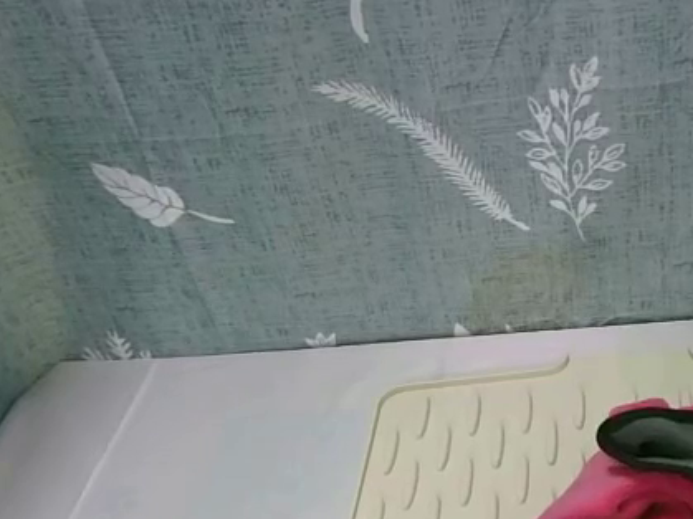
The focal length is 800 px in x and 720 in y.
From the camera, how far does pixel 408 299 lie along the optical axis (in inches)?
26.81

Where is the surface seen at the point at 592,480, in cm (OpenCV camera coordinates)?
(14.2, 14.5, 44.8)

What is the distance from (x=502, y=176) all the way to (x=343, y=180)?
0.12 meters

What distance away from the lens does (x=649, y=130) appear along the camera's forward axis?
1.796 feet

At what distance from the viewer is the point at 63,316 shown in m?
0.77

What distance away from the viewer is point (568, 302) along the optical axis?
648mm

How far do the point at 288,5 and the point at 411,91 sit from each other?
0.10 metres

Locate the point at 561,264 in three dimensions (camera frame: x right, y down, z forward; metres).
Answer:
(0.171, 0.004, 0.629)

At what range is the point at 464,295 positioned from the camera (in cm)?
66.3

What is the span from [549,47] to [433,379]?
0.30 meters

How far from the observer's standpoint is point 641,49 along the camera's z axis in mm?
515

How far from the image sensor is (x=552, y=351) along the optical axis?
63.2 cm

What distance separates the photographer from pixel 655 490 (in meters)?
0.42

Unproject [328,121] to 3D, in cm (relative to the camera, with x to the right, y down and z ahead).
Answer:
(-1.0, -10.8, 59.4)

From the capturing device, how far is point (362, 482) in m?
0.59

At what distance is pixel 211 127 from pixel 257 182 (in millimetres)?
53
